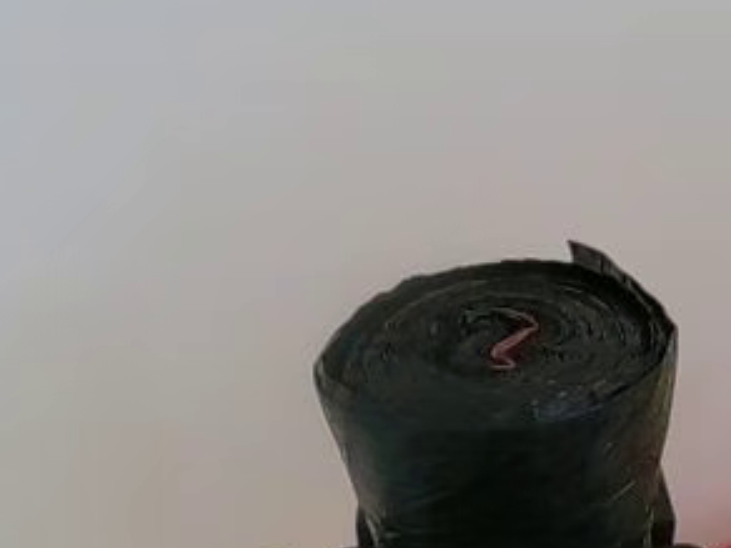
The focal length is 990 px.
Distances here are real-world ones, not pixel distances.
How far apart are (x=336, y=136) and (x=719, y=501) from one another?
0.264m

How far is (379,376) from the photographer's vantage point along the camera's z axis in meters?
0.127

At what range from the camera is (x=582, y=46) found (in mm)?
395

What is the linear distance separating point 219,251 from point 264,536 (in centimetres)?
11.9

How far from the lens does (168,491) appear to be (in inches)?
15.34

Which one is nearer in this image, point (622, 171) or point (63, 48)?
point (63, 48)

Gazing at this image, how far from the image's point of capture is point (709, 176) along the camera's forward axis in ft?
1.392

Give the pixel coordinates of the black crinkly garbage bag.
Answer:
(496, 411)

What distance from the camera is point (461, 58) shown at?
1.256 feet

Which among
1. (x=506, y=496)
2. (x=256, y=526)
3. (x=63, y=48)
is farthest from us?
(x=256, y=526)

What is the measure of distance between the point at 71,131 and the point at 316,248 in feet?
0.304

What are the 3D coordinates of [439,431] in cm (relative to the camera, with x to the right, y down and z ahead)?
(0.9, 1.9, 11.6)

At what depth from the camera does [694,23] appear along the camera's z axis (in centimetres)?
40.6

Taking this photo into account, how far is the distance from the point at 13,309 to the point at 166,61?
0.328 ft

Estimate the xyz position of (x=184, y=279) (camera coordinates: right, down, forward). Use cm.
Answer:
(-6.5, 0.3, 37.3)

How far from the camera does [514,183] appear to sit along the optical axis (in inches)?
15.75

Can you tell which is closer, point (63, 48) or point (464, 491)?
point (464, 491)

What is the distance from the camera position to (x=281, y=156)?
0.372 metres
